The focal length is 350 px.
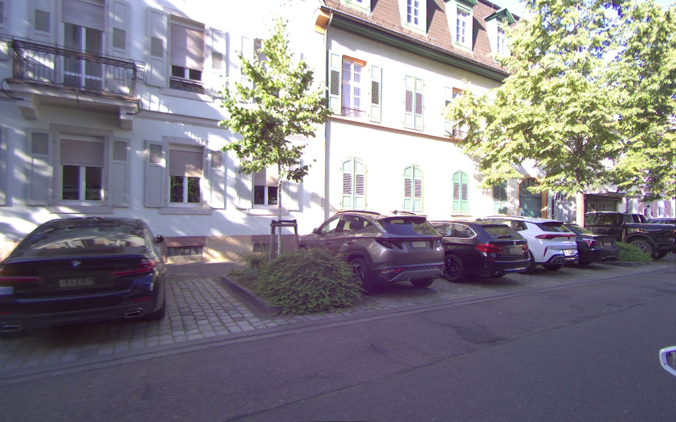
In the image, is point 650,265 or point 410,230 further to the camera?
point 650,265

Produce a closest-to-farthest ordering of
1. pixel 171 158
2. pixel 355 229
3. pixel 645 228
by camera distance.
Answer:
pixel 355 229
pixel 171 158
pixel 645 228

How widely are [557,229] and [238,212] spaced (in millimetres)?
9660

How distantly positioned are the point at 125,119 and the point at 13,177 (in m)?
2.97

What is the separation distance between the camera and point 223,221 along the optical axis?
1145 centimetres

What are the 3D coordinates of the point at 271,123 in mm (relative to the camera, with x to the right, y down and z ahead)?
(-1242, -1561, 6260)

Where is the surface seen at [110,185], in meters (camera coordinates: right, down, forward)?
(-6.51, -0.76, 9.78)

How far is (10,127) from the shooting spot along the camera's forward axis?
8727mm

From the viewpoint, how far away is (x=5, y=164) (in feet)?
28.5

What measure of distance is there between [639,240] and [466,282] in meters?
10.3

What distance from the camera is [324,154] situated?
44.1ft

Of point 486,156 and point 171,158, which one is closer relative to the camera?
point 171,158

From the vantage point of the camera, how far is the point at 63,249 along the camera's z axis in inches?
155

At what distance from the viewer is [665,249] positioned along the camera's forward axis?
14.0m

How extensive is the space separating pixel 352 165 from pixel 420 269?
26.5ft

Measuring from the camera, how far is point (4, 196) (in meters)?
8.68

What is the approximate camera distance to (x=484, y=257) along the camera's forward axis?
25.9 ft

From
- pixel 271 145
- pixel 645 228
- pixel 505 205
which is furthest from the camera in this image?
pixel 505 205

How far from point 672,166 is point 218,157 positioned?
23.5m

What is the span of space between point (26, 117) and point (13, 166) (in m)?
1.25

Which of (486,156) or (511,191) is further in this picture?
(511,191)

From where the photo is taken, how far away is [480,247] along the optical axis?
7.83 metres

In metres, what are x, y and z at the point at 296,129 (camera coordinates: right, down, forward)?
(-0.96, -1.76, 7.50)
